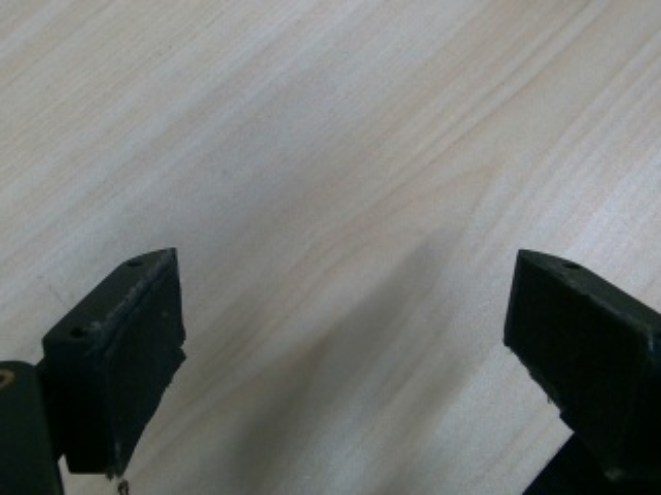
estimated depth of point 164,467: 121 mm
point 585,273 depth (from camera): 85 mm
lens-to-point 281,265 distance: 131 mm
